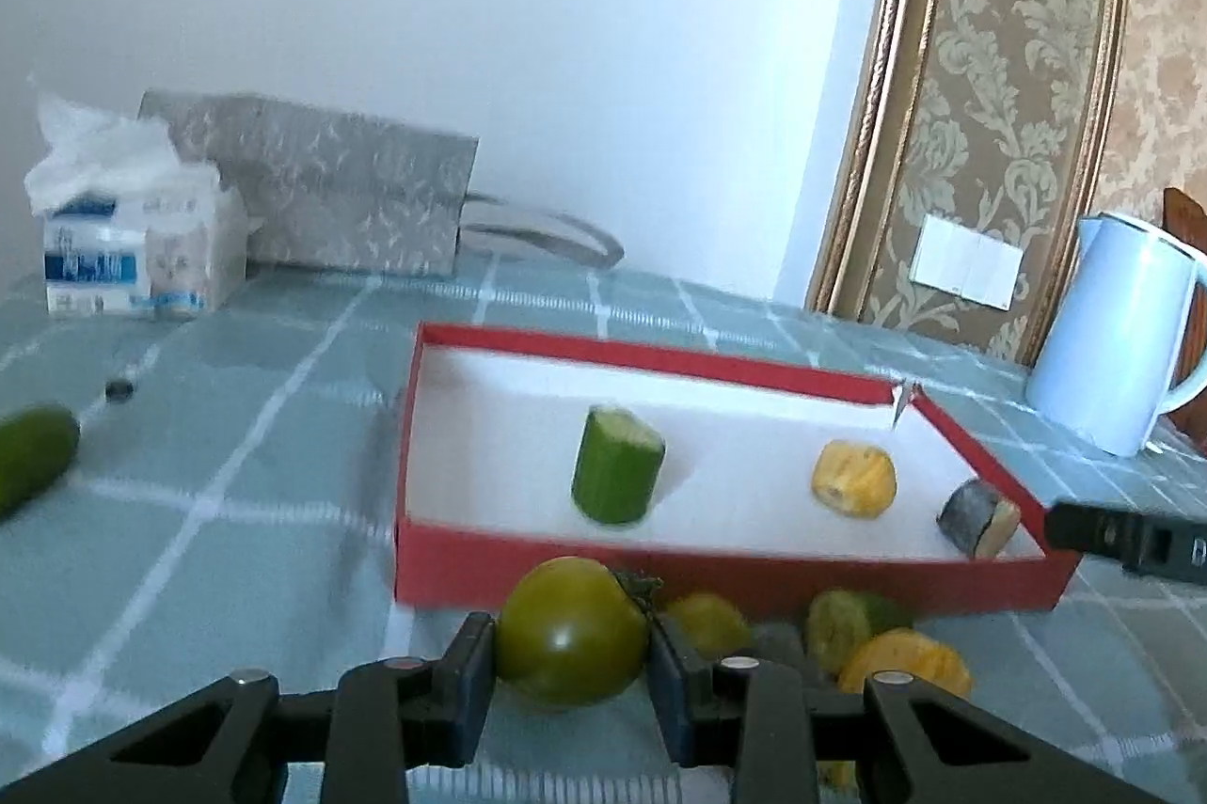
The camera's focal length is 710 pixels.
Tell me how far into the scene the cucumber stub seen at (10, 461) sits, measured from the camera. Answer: 20.5 cm
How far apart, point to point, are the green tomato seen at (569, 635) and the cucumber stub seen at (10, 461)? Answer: 22.6 cm
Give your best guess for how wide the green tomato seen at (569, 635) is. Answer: 3.1 cm
